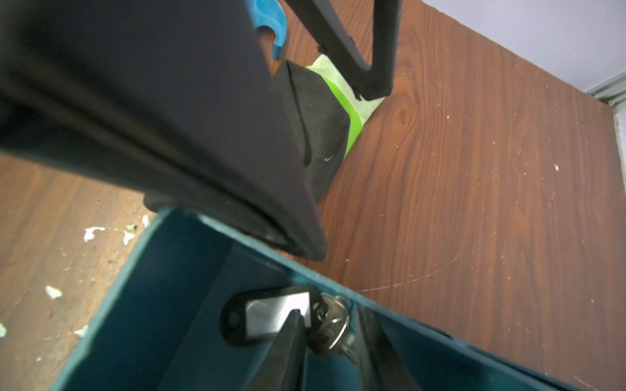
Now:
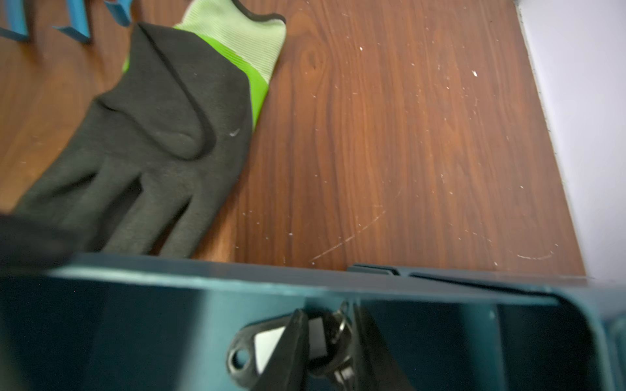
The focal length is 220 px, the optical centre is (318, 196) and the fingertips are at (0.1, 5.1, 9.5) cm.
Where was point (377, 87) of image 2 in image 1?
[455, 154]
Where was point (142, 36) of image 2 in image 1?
[285, 69]
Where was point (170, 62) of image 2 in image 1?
[296, 92]
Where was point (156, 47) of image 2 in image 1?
[291, 79]
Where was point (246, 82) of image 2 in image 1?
[347, 121]
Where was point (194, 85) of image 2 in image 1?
[307, 113]
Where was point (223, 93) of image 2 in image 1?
[326, 125]
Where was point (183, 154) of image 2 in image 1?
[287, 163]
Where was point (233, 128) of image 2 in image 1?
[327, 155]
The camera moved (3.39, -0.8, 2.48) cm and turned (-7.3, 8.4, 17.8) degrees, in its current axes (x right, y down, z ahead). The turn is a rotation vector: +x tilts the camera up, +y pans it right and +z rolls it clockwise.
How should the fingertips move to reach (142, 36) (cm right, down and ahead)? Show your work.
Same point in image 1: (285, 69)
Lens distortion: small, but non-square pixels can throw off triangulation
Estimated depth ≈ 16.4 cm
Right of the camera ≈ -13.2 cm
Down from the camera ≈ -11.2 cm
Offset = (right, down, depth) - fingertips = (-13.2, -11.2, 16.4) - (0.1, 5.1, 9.5) = (-13.3, -16.3, 6.9) cm
Would the fingertips close on that exact spot? no
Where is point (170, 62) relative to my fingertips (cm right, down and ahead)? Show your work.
Same point in image 1: (296, 92)
Lens distortion: small, but non-square pixels can throw off triangulation
Estimated depth ≈ 17.3 cm
Right of the camera ≈ -11.8 cm
Down from the camera ≈ -9.9 cm
Offset = (right, down, depth) - fingertips = (-11.8, -9.9, 17.3) - (0.1, 5.1, 9.5) = (-11.9, -15.0, 7.8) cm
Would the fingertips close on that exact spot? no
